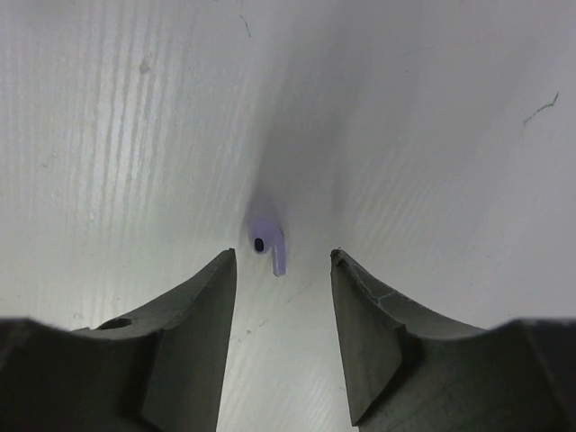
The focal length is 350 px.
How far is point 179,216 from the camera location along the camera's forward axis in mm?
154

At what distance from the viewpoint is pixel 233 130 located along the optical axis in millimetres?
140

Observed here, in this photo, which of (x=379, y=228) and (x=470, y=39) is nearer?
(x=470, y=39)

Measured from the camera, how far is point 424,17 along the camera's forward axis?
0.129 metres

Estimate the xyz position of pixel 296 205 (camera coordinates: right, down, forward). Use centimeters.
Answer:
(0.4, -0.5, 15.6)

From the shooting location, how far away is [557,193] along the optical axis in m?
0.165

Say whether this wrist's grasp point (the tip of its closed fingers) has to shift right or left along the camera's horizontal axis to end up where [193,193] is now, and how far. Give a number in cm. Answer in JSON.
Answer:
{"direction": "left", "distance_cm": 3.9}

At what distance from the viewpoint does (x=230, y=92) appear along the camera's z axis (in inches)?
5.29

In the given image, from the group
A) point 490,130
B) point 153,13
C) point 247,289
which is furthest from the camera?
point 247,289

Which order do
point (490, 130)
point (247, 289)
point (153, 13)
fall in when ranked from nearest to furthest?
point (153, 13) < point (490, 130) < point (247, 289)

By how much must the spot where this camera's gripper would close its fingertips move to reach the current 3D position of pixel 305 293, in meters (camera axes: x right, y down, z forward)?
(0.011, 0.022, 0.027)

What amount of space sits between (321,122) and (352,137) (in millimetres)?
14

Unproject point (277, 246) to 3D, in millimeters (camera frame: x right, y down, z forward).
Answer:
(-5, 13, 163)

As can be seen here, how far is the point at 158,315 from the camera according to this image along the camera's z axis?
8.0cm

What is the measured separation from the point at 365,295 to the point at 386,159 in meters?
0.076

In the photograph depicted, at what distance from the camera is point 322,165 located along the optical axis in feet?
0.491

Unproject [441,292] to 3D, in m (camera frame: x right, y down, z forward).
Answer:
(0.081, 0.039, 0.184)

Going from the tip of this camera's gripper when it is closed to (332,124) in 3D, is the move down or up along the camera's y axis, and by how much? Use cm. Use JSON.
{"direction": "up", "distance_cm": 5.4}

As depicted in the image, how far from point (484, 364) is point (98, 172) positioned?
0.483ft

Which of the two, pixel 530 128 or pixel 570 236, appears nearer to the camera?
pixel 530 128

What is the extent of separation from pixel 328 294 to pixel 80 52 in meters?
0.147

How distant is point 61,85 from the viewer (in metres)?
0.128

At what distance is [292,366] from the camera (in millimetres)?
197

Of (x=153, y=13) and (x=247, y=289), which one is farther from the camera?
(x=247, y=289)

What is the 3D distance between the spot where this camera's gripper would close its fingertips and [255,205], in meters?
0.026

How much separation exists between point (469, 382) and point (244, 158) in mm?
118

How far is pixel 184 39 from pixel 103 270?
0.352ft
